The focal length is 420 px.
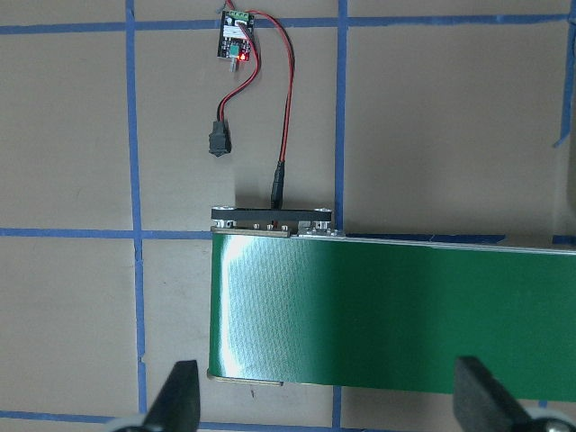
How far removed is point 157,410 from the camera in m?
0.113

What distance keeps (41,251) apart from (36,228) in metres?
0.029

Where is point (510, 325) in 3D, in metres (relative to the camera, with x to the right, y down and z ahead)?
(0.214, 0.105, 0.405)

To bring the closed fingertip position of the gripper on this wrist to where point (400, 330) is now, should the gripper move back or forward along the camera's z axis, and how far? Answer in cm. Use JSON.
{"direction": "forward", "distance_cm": 25.3}

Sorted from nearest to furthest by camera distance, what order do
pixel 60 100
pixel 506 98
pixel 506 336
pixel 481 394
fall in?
pixel 481 394 < pixel 506 336 < pixel 506 98 < pixel 60 100

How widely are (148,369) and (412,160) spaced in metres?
0.404

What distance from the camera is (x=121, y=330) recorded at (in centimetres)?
51.2

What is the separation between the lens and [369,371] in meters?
0.419

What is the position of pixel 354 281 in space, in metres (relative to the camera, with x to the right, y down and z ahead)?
(0.063, 0.063, 0.413)

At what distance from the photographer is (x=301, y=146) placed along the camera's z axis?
0.474m

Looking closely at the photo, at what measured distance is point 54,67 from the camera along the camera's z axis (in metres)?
0.485

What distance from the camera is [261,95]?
47.1 cm

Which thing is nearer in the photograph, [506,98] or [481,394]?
[481,394]

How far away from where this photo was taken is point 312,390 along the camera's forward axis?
1.649 ft

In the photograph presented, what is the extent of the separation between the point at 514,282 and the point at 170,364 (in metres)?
0.398

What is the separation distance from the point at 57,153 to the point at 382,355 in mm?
433

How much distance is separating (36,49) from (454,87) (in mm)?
479

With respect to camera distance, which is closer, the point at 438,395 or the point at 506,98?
the point at 506,98

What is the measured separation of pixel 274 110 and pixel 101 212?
23.9 cm

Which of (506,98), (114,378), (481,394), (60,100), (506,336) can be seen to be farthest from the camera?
(114,378)

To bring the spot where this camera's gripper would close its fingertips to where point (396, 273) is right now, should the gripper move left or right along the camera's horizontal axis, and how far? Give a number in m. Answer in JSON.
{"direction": "right", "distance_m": 0.091}

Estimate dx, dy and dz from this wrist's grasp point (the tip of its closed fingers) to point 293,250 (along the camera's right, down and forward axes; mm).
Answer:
(-9, -25, 254)

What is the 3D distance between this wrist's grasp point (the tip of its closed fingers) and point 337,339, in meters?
0.269

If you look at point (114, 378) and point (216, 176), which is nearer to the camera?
point (216, 176)

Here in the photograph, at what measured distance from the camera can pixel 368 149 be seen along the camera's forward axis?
18.47 inches

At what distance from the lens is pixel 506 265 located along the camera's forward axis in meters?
0.399

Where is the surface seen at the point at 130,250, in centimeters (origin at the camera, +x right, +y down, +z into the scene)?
(-19.1, 3.9, 50.0)
